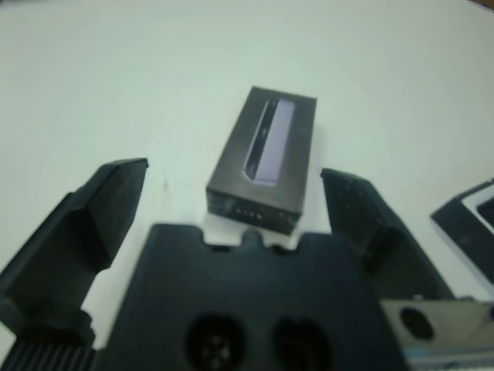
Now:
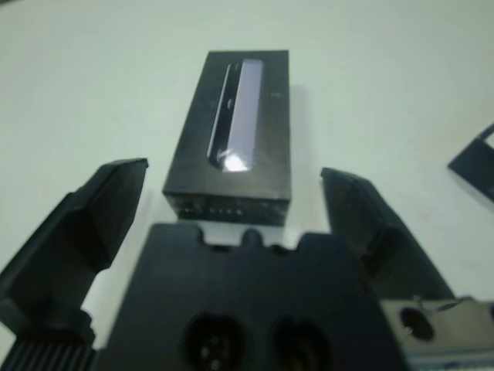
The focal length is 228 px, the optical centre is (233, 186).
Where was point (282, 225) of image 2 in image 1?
[289, 233]
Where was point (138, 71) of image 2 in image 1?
[187, 87]
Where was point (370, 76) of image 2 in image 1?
[380, 131]
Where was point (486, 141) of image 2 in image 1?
[463, 201]
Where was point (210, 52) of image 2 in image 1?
[253, 88]
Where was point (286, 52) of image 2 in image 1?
[315, 99]
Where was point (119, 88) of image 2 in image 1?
[170, 98]
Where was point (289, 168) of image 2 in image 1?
[304, 190]
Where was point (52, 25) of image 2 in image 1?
[115, 29]
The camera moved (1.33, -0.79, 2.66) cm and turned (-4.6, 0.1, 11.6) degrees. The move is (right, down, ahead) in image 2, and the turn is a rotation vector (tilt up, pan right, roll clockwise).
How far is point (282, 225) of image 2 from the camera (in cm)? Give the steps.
Same point in image 1: (289, 233)
Lens distortion: small
With the camera's turn undone = (289, 233) rotated by (4.6, -0.1, -11.6) degrees = (294, 202)
Shift in y = 202 - 225 = -23 px
Pixels from centre = 202 - 186 = 16 px
Depth = (focal length * move down - pixels from centre * move ahead) / shift = (228 * (-0.79) - 16 * 2.66) / (-23) = (-180.12 - 42.56) / (-23) = -222.68 / (-23) = 9.7 cm
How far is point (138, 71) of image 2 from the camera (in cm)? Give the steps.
Same point in image 1: (187, 87)
Lens distortion: small
With the camera's turn undone = (187, 87) rotated by (4.6, -0.1, -11.6) degrees = (163, 76)
Shift in x = 163 - 138 = 25 px
Pixels from centre = 163 - 233 = -70 px
Depth = (focal length * move right - pixels from centre * move ahead) / shift = (228 * 1.33 - (-70) * 2.66) / 25 = (303.24 - (-186.2)) / 25 = 489.44 / 25 = 19.6 cm
